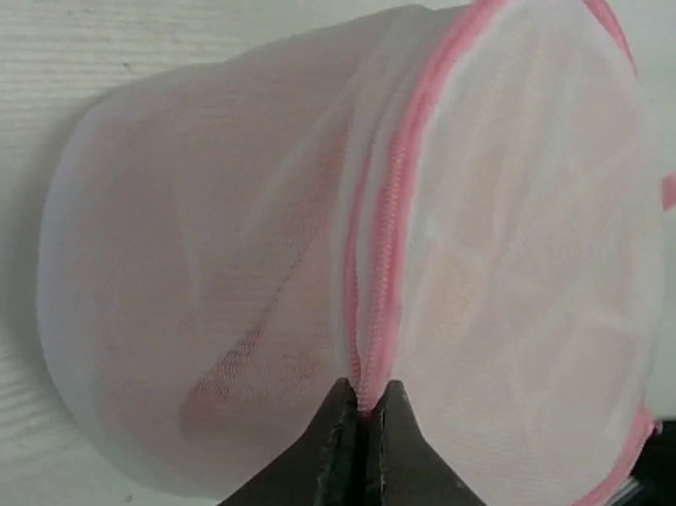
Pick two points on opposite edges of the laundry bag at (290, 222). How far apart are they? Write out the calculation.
True span ≈ 22.5 cm
Endpoints: (49, 194), (661, 267)
Span in pixels = √((661 − 49)² + (267 − 194)²) = 616 px
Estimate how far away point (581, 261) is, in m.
0.23
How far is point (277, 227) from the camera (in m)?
0.19
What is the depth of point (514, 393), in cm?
20.6
